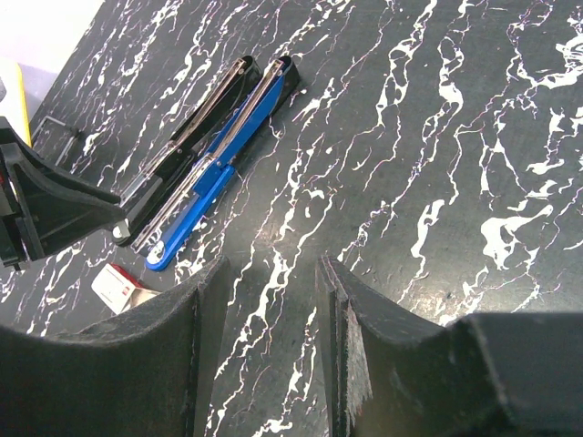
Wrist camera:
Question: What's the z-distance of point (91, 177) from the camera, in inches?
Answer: Approx. 21.8 inches

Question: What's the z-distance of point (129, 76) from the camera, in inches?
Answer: Approx. 23.8 inches

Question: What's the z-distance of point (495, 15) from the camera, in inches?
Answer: Approx. 13.0 inches

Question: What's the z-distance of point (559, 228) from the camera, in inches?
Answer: Approx. 9.9 inches

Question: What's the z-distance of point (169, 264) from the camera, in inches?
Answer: Approx. 16.2 inches

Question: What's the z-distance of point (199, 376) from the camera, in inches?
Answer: Approx. 4.1 inches

